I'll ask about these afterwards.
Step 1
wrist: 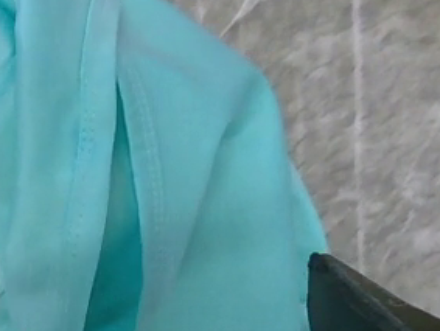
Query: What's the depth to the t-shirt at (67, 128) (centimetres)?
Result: The t-shirt at (67, 128) sits about 22.1 cm away.
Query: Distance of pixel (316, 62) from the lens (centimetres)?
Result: Estimated at 38.2 cm.
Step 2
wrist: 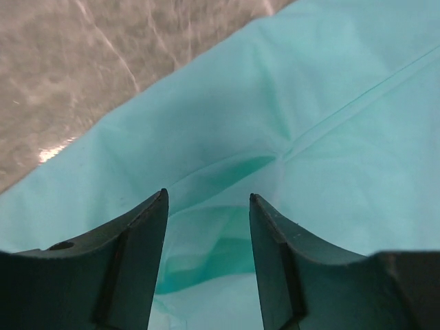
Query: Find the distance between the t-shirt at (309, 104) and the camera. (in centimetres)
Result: The t-shirt at (309, 104) sits about 22.6 cm away.
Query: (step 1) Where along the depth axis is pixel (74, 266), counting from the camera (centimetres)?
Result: It's 21.3 cm away.
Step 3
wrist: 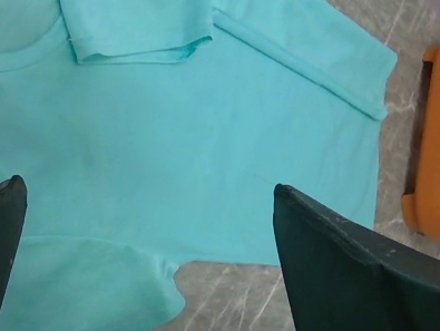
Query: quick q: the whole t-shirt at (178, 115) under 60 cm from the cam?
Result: yes
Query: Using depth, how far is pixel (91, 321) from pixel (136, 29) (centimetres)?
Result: Best guess: 25.3 cm.
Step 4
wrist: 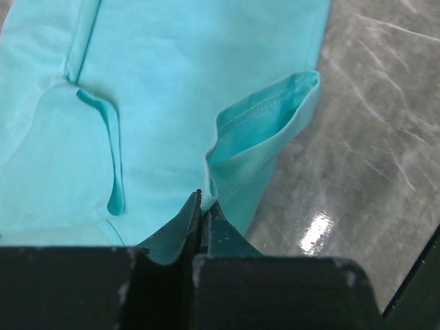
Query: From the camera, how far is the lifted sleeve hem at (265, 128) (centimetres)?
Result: That's 19.3 cm.
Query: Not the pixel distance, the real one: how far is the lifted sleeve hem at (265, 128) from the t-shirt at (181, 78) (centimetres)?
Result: Around 13.0 cm, point to point.
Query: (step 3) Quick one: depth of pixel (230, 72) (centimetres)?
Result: Roughly 46.4 cm.
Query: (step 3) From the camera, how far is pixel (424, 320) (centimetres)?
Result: Maybe 6.8 cm.
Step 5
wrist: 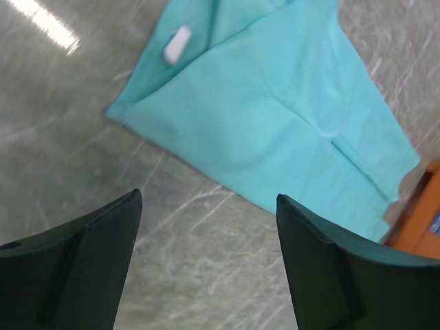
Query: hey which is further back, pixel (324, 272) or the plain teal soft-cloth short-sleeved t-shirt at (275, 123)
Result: The plain teal soft-cloth short-sleeved t-shirt at (275, 123), by depth.
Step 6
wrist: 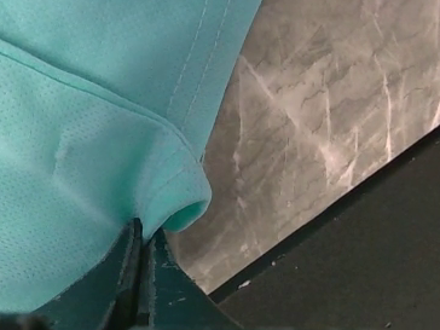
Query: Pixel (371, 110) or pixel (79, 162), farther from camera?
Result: It would be pixel (371, 110).
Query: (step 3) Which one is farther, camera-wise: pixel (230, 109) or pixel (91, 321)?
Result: Pixel (230, 109) is deeper.
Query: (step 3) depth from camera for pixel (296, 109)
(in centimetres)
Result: Estimated at 54.5 cm.
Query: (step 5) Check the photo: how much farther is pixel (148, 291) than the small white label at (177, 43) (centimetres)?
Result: About 6.7 cm further away.
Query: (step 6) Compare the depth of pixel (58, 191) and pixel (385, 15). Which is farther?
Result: It's pixel (385, 15).
